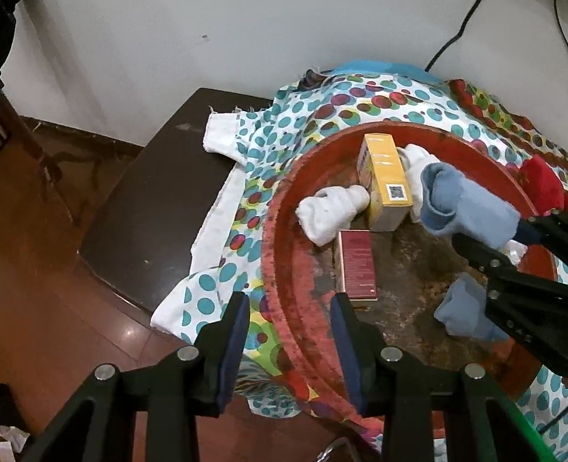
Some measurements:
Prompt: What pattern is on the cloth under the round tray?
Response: The cloth is white with many colored dots, including teal, red and green ones.

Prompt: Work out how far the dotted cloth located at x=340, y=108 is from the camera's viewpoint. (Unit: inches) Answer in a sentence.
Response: It's roughly 13.4 in from the lens.

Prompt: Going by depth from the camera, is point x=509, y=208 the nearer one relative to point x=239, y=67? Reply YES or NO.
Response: YES

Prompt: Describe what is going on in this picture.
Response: A black robot gripper holds a bundle of blue-grey fabric over a round reddish-brown tray containing small boxes and bundles of white and blue fabric.

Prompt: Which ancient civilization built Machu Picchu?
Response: Machu Picchu was built by the Inca.

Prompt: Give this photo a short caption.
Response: Robot sorting items in a round tray

